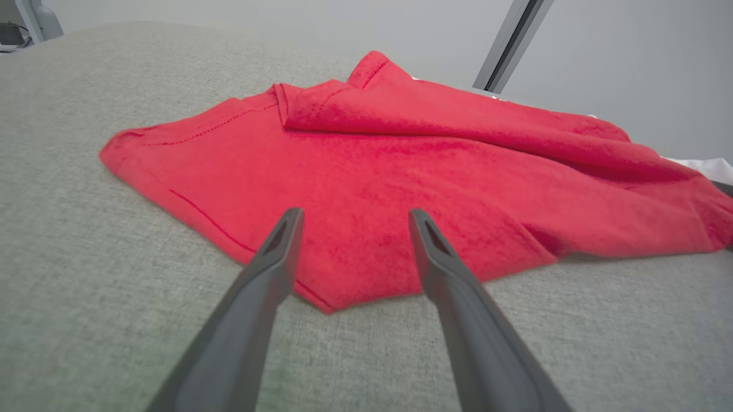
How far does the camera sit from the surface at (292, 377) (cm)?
9.4 centimeters
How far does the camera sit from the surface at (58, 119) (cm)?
16.0 centimeters
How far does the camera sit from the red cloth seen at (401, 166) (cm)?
17.4 centimeters
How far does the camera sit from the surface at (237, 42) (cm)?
30.1 centimeters
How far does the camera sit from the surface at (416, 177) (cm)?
16.7 centimeters
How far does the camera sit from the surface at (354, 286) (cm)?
11.5 centimeters
